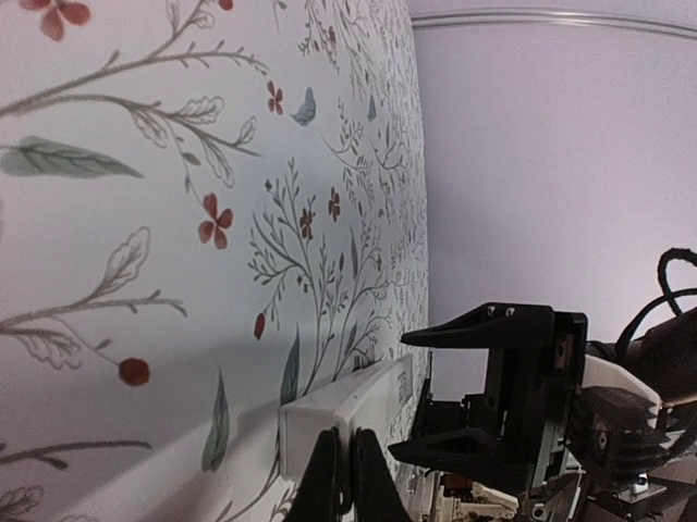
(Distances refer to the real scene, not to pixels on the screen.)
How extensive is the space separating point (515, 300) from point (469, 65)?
0.511 meters

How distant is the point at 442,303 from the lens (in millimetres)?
755

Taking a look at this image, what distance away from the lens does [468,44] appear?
699mm

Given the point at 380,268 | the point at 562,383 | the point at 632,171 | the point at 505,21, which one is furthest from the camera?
the point at 505,21

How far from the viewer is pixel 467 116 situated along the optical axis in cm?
70.9

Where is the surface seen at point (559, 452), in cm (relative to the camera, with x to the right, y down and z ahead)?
(12.1, 11.2, 16.7)

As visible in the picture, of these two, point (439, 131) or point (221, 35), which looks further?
point (439, 131)

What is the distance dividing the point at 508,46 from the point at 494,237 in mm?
429

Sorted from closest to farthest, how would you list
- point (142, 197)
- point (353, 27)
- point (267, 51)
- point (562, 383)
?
point (142, 197), point (267, 51), point (562, 383), point (353, 27)

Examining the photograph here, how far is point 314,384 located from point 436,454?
9.0 cm

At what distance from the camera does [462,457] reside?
0.580 feet

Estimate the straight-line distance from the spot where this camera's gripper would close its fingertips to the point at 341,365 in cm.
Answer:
9.1

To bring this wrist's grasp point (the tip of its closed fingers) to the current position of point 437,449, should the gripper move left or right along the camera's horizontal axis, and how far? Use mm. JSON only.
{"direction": "right", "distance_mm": 54}

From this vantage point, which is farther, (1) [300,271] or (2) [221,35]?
(1) [300,271]

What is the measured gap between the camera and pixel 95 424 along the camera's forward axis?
5.0 centimetres

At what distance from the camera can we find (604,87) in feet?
2.024

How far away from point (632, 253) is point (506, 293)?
0.297 m

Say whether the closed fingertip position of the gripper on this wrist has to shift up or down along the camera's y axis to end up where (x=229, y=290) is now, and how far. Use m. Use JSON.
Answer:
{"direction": "up", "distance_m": 0.043}

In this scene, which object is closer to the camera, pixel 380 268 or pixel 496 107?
pixel 380 268

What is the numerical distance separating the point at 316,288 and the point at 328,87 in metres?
0.098

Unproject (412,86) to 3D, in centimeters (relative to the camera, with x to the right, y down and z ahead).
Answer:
(10.6, -27.0, 54.6)

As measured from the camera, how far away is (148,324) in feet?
0.217

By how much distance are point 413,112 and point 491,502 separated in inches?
53.06

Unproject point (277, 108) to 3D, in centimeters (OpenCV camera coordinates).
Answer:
(-2.3, -5.1, 11.9)

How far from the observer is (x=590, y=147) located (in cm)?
64.0

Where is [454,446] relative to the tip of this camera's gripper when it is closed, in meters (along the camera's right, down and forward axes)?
(0.067, 0.065, 0.108)

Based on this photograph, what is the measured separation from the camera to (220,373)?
8.8 centimetres
